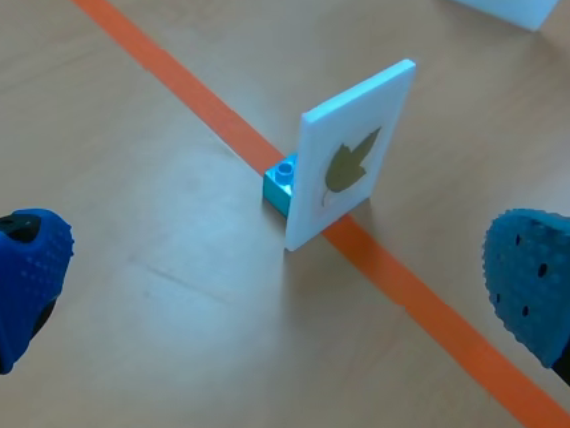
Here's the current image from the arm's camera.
<question>What distance separates point (x=266, y=7) from the camera?</question>
<answer>38.2 centimetres.</answer>
<question>What distance separates the blue brick @ (x=278, y=184) from the camera?</question>
<answer>27.3 centimetres.</answer>
<question>What distance separates point (x=505, y=309) from the camera?</question>
<answer>10.7 centimetres.</answer>
<question>What distance separates point (x=180, y=215) from the camera?</question>
<answer>27.7 centimetres.</answer>
<question>What distance separates point (x=308, y=129) from the camera?</question>
<answer>20.6 centimetres.</answer>
